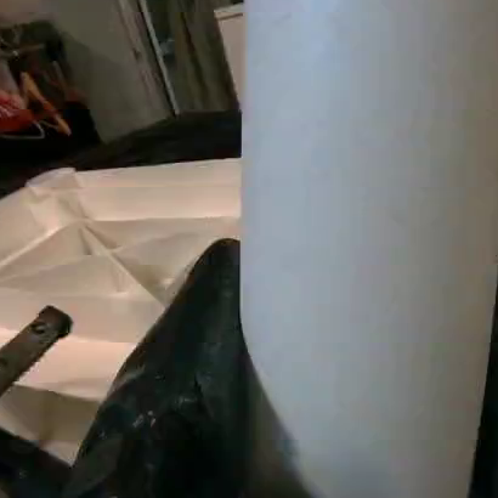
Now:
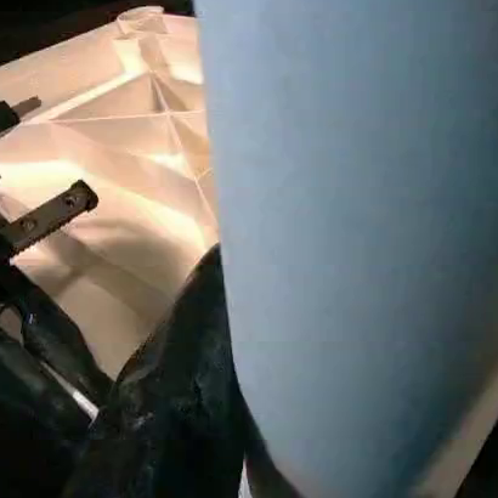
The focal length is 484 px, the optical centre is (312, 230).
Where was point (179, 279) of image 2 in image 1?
hidden
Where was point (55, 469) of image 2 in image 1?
out of view
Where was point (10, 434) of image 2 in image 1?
out of view
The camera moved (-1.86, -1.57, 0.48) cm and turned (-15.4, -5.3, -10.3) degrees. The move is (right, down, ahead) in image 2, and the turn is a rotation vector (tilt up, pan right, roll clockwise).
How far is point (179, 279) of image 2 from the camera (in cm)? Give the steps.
In image 1: hidden, so can't triangulate
Depth ~ 27.5 cm
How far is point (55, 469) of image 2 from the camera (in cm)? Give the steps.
In image 1: out of view, so can't triangulate
Depth ~ 19.2 cm
